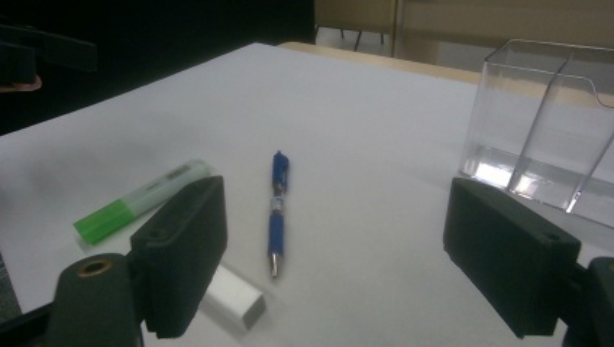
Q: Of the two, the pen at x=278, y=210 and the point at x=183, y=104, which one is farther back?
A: That's the point at x=183, y=104.
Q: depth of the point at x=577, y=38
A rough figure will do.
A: Close to 129 cm.
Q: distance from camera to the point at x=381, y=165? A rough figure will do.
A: Close to 30 cm.
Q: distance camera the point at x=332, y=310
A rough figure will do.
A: The depth is 19 cm.
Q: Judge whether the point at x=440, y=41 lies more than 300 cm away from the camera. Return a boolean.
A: false
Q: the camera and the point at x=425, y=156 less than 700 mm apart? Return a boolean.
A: true
